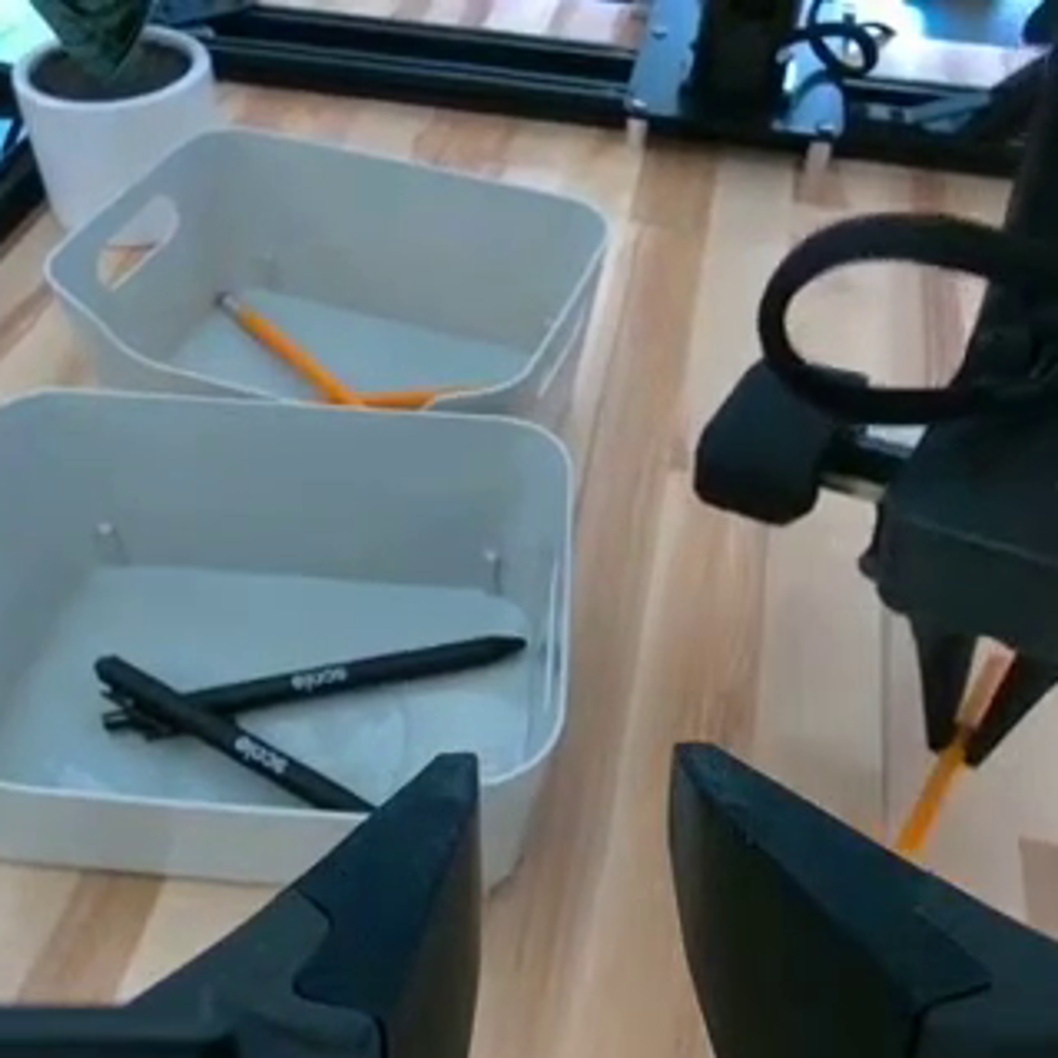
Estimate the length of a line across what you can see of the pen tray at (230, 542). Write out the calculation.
Actual size ≈ 15.2 cm
Edges: (189, 874), (220, 404)
Apparent size = sqrt((220 - 189)^2 + (874 - 404)^2) = 471 px
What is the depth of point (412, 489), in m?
0.37
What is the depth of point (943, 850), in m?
0.34
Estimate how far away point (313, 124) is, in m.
0.65
